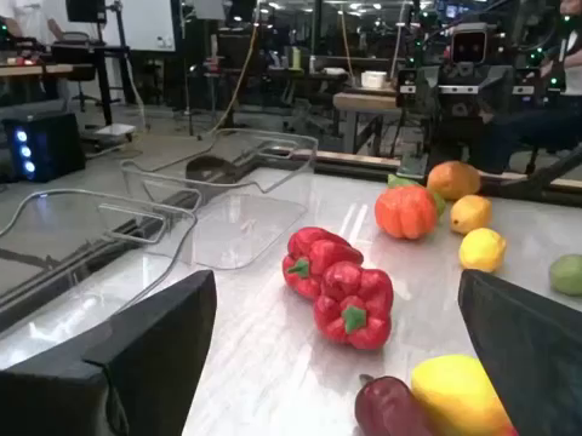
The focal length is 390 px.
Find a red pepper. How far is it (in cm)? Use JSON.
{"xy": [353, 304], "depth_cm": 32.4}
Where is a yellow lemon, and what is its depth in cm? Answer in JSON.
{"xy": [483, 247], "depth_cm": 44.0}
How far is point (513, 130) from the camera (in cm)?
233.1
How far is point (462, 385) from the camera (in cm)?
25.9
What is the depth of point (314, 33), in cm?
444.9
